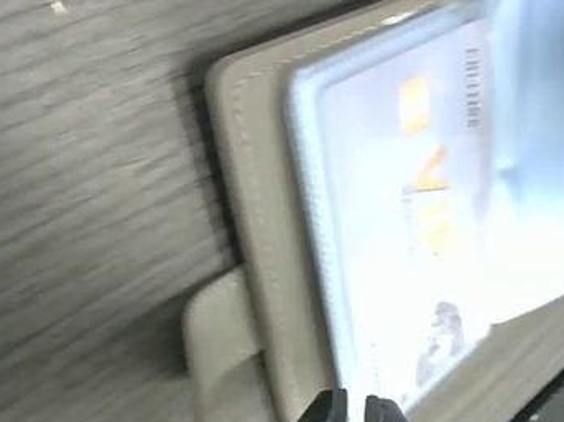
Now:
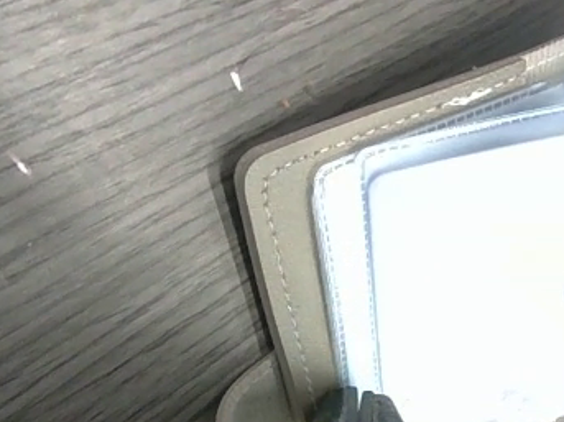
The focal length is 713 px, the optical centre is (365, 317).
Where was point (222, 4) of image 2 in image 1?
out of view
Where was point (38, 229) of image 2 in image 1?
[70, 66]
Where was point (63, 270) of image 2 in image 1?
[90, 110]
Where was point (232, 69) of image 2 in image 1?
out of view
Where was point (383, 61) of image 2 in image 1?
out of view
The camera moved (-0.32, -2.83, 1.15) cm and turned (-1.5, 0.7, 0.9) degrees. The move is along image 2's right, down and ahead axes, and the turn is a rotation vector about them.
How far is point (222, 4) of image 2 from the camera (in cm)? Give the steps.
Match in image 1: out of view, so can't triangulate
Depth ≈ 10.2 cm
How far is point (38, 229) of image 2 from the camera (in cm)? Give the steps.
Match in image 1: (70, 66)
Lens distortion: small
Corrected for the turn = (70, 66) rotated by (1.5, -0.7, -0.9) degrees = (53, 48)
Shift in y = 48 − 229 = -181 px
Pixels from centre = 48 − 317 = -269 px
Depth = (focal length × move down − pixels from centre × move ahead) / shift = (713 × (-2.83) − (-269) × 1.15) / (-181) = (-2017.79 − (-309.35)) / (-181) = -1708.44 / (-181) = 9.4 cm
